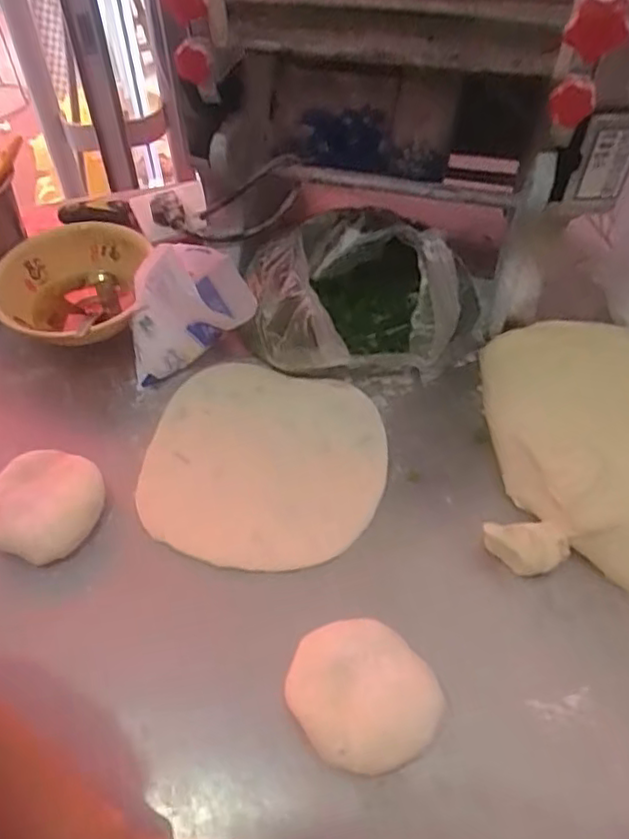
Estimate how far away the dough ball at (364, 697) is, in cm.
45.0
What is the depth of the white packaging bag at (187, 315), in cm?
63.7
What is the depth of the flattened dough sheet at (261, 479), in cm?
60.2
